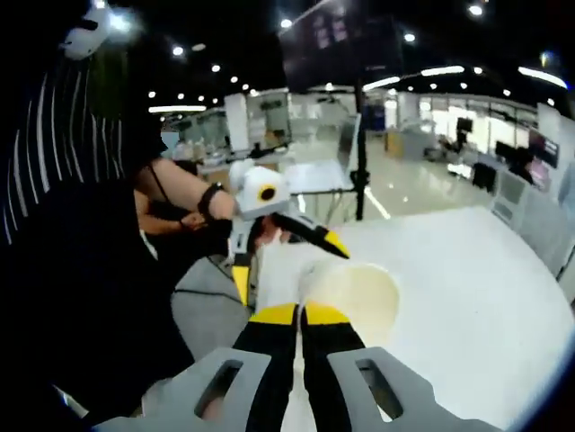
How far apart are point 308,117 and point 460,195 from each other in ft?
15.39

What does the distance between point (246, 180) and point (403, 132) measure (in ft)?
17.03

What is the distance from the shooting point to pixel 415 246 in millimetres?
542

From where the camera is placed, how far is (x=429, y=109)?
3.53m

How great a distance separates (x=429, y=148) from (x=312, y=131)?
3.47 metres

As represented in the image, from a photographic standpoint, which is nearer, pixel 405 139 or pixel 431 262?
pixel 431 262

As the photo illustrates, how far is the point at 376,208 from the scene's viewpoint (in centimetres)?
255.7

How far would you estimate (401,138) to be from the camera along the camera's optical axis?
411.5cm

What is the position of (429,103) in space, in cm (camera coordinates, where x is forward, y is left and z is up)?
(344.3, -348.6, 308.3)

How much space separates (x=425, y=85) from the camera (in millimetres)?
3258

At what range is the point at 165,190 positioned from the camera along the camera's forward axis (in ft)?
1.06

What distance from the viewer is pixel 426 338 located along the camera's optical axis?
278 millimetres

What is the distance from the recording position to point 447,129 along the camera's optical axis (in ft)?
10.99

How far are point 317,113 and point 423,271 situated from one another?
5.90m

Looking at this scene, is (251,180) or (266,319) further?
(251,180)

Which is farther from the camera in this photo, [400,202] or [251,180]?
[400,202]

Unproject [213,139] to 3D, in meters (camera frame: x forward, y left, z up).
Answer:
(5.209, 2.641, 2.524)

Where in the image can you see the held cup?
[355,297]
